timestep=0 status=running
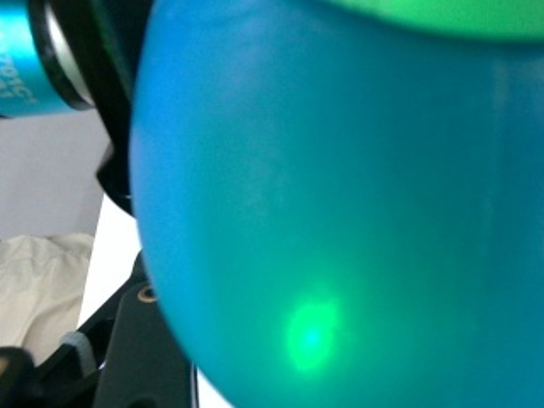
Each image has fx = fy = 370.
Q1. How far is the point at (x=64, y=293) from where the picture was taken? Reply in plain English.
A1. Roughly 36.0 cm from the viewpoint.

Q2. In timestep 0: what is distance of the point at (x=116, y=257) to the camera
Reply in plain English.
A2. Close to 27.2 cm.

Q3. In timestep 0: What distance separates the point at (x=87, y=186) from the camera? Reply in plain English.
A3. 98.5 cm from the camera.

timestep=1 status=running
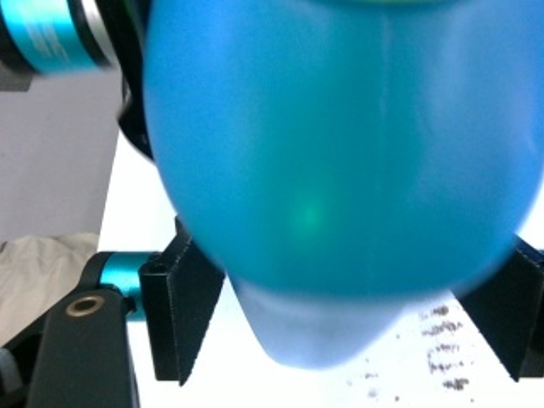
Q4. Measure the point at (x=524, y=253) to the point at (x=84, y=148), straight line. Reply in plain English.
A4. The distance is about 113.4 cm.

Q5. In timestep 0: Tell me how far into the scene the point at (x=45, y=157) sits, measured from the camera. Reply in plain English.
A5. Looks like 102.3 cm.

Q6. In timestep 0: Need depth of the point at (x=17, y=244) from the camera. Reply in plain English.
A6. Roughly 39.7 cm from the viewpoint.

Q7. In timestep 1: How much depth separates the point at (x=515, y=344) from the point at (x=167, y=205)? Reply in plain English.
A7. The gap is 22.1 cm.

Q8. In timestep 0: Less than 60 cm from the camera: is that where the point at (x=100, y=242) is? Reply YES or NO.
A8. YES

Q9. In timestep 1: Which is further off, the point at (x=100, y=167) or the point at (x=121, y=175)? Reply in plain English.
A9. That would be the point at (x=100, y=167).

